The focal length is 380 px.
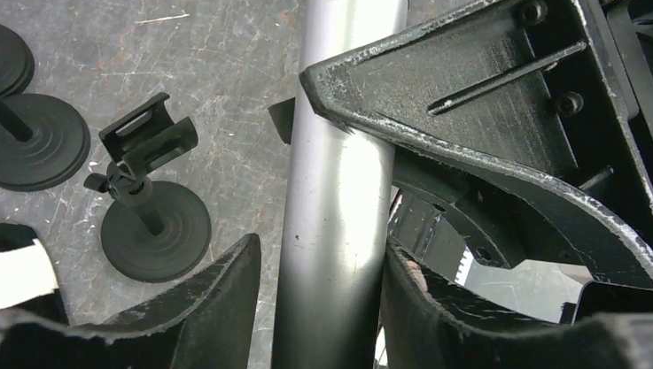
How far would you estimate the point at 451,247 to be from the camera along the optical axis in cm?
51.0

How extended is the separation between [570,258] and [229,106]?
42.7cm

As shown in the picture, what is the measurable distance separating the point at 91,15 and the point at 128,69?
8.9 cm

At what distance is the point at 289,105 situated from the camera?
135mm

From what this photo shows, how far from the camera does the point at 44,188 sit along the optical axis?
0.402 meters

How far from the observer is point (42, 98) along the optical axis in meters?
0.417

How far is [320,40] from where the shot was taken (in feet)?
0.386

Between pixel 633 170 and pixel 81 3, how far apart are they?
1.944 ft

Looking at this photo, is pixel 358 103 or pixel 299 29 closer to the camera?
pixel 358 103

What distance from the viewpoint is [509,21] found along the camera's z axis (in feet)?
0.386

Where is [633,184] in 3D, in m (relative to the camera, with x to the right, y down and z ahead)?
(0.090, 0.000, 0.113)

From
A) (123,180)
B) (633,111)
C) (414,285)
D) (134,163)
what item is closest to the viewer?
(414,285)

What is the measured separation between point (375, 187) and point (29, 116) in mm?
446

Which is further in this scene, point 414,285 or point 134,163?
point 134,163

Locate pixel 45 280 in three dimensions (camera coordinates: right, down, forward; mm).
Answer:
(-272, 93, 362)

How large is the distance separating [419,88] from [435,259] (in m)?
0.425

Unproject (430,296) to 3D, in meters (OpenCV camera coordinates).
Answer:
(0.022, 0.024, 0.082)

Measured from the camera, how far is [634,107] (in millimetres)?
112

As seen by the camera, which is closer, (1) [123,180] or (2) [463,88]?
(2) [463,88]

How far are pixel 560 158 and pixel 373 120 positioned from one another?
0.212 feet

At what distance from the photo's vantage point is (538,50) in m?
0.120

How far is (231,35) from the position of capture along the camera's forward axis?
0.528m

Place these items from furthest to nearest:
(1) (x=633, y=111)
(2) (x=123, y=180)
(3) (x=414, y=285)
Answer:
(2) (x=123, y=180) → (1) (x=633, y=111) → (3) (x=414, y=285)
